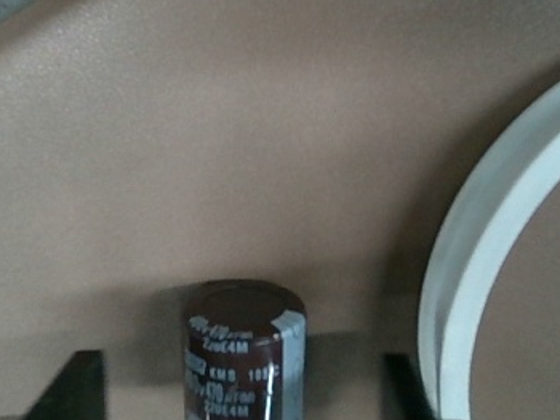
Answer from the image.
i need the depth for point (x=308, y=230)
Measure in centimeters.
about 16.0 centimetres
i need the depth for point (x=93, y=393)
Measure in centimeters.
about 15.2 centimetres
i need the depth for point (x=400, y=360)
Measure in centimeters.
about 15.1 centimetres
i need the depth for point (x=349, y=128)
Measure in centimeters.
about 15.1 centimetres
